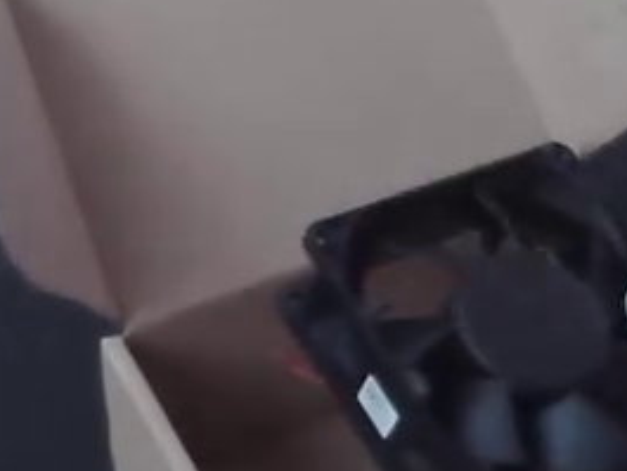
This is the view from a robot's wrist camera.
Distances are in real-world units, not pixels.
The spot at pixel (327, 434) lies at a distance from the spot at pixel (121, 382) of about 11.5 cm.
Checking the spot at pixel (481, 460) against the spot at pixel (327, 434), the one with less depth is the spot at pixel (481, 460).
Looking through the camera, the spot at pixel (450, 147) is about 41.6 cm away.
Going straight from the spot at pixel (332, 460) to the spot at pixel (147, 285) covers 11.2 cm.
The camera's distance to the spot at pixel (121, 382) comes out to 36.8 cm.
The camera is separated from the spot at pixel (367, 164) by 40.8 cm.
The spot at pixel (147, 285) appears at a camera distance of 38.1 cm.
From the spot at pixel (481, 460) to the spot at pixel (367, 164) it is 12.7 cm.
